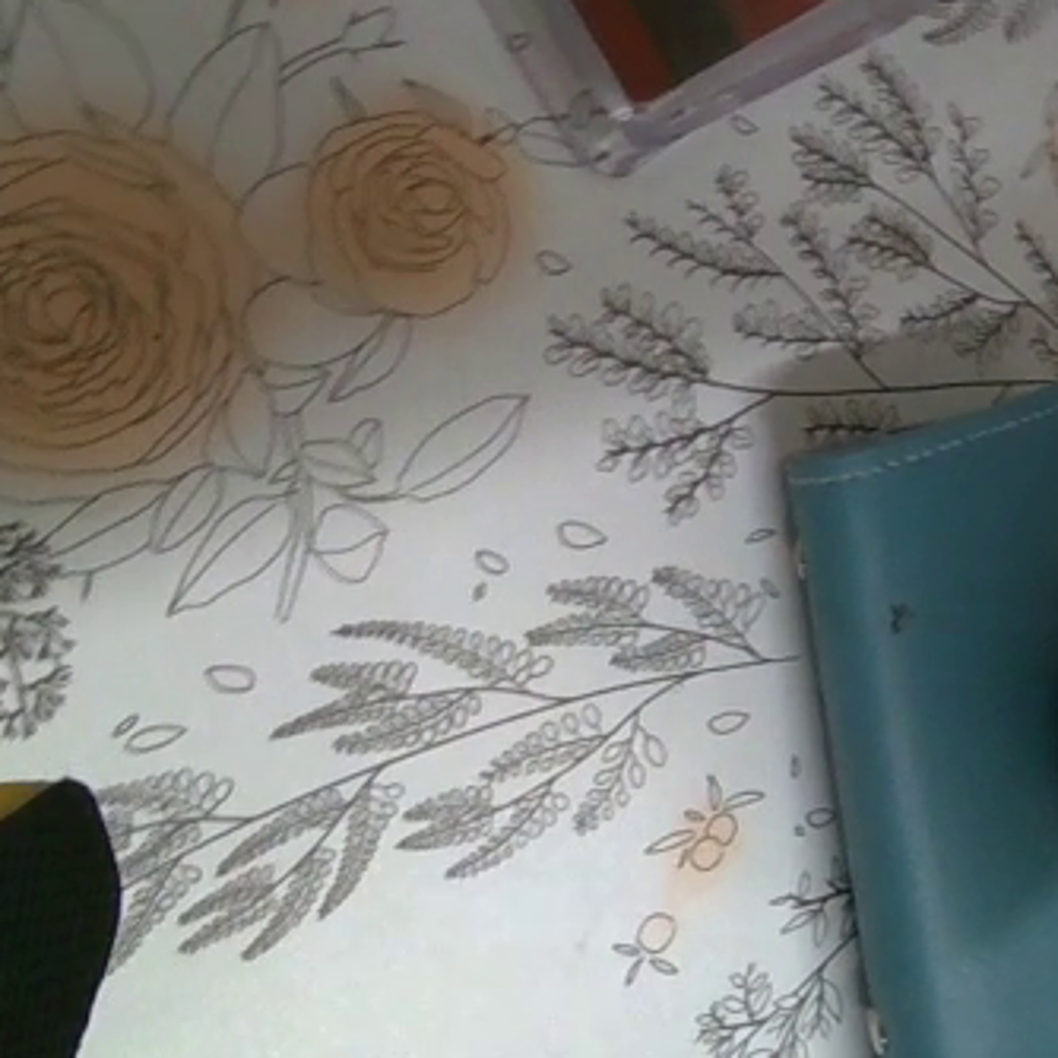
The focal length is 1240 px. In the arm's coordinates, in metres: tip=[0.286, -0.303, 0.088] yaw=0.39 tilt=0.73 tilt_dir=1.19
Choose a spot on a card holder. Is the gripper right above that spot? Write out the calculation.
Card holder: pixel (1012, 657)
Going straight down, the gripper lands at: (400, 683)
Gap right in the picture: about 0.085 m
Gap up in the picture: about -0.003 m
Picture right, in the arm's axes = (cos(yaw), sin(yaw)) = (cos(0.39), sin(0.39)) = (0.925, 0.380)
Picture up, in the arm's axes = (-sin(yaw), cos(yaw)) = (-0.380, 0.925)
Move = gap right * picture right + gap up * picture up = 0.085 * (0.925, 0.380) + (-0.003) * (-0.380, 0.925) = (0.080, 0.030) m
New position = tip + move = (0.286, -0.303) + (0.080, 0.030) = (0.366, -0.273) m
Length of the move = sqrt(0.080^2 + 0.030^2) = 0.085 m
Lined up (within 0.02 m)? 0.085 >= 0.02, so no
